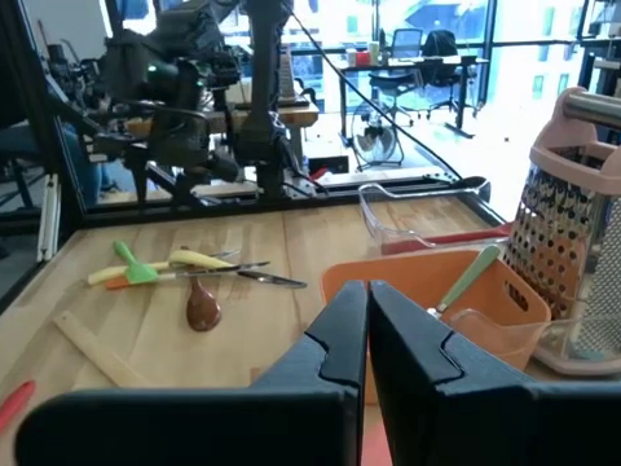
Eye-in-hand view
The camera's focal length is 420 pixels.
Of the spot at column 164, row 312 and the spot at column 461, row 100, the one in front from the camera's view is the spot at column 164, row 312.
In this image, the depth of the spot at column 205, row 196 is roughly 84.7 centimeters.
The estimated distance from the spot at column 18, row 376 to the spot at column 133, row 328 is 11.6 centimeters.
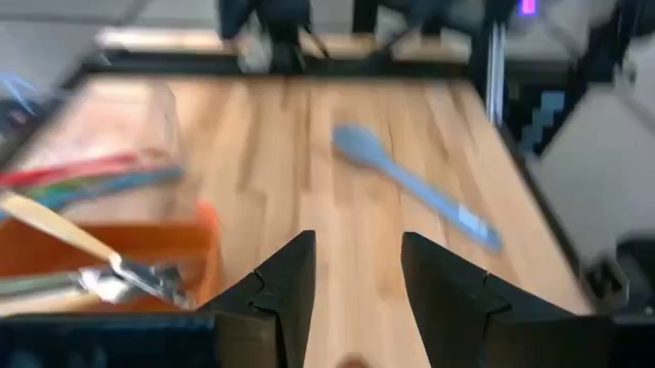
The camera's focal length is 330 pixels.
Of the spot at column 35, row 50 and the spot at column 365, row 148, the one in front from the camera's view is the spot at column 365, row 148.
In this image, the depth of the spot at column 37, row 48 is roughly 227.8 centimeters.
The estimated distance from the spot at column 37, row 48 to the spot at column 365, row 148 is 289.6 centimeters.
